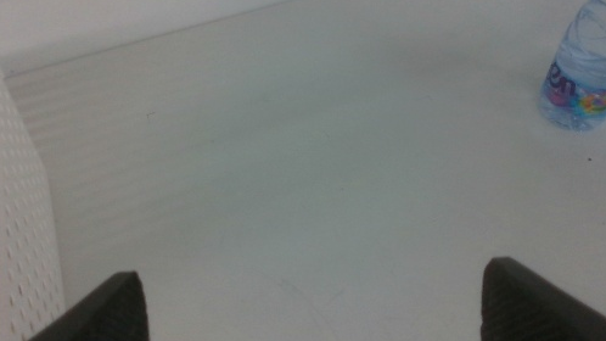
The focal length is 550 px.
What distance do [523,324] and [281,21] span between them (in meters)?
0.581

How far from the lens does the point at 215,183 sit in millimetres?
492

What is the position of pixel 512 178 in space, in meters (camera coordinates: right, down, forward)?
(0.183, 0.007, 0.483)

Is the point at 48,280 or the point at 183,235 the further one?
the point at 183,235

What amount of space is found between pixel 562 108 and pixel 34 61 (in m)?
0.524

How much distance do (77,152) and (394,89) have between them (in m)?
0.316

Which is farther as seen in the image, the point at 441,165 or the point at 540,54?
the point at 540,54

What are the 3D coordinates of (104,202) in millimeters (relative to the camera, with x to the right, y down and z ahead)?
(-173, 28, 481)

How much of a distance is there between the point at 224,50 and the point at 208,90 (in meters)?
0.065

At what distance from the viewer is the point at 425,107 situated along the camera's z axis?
0.543 m

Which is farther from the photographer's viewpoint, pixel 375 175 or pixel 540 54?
pixel 540 54

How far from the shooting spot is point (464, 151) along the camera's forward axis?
50.6 centimetres

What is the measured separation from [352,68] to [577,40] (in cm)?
21.7

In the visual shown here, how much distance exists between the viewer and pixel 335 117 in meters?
0.539

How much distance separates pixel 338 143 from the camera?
518 millimetres

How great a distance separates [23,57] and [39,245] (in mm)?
281

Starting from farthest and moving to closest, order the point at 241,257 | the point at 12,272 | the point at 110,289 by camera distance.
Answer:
the point at 241,257
the point at 12,272
the point at 110,289

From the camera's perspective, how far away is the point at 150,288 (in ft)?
1.400

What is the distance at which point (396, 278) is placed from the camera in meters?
0.426

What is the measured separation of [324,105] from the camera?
55.1 cm

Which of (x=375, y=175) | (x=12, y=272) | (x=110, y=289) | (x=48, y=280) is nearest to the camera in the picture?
(x=110, y=289)

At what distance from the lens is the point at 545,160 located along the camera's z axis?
1.624ft

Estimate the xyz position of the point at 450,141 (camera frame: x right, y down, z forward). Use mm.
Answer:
(138, -27, 514)
